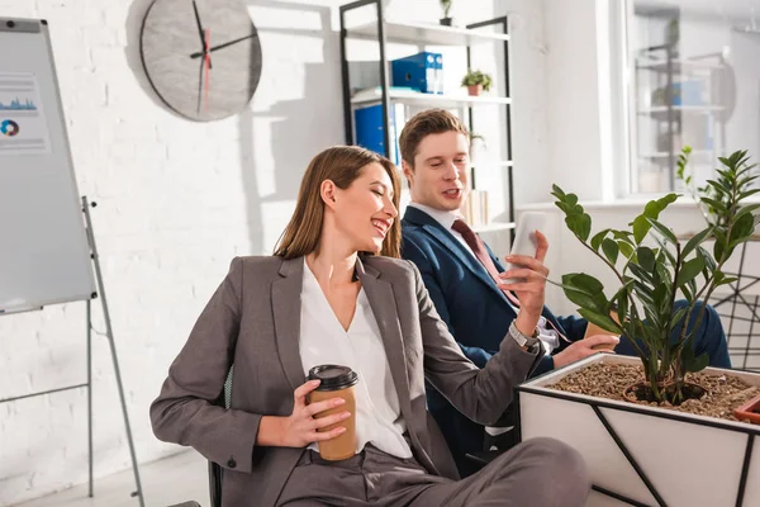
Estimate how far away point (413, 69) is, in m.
3.53
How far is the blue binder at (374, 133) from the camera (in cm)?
342.0
